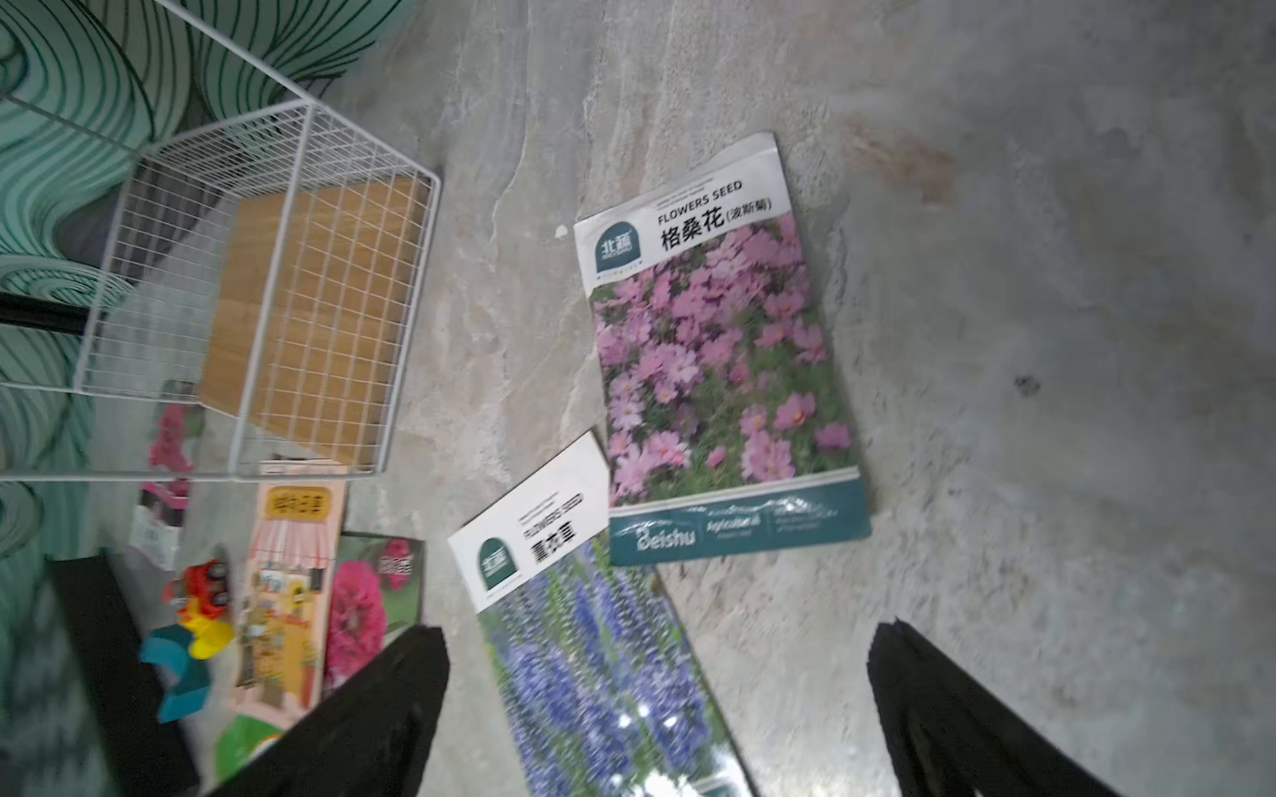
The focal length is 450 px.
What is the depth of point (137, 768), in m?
0.360
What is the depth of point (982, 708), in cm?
6.1
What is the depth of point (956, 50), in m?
0.176
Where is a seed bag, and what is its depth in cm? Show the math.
Position in the image: (728, 424)
Endpoints: (695, 170), (740, 551)
Span in pixels = √((740 - 695)² + (551 - 170)²) = 384 px
Actual span ≈ 16.5 cm
Depth = focal length · actual span / span in pixels = 450 · 16.5 / 384 = 19.3 cm
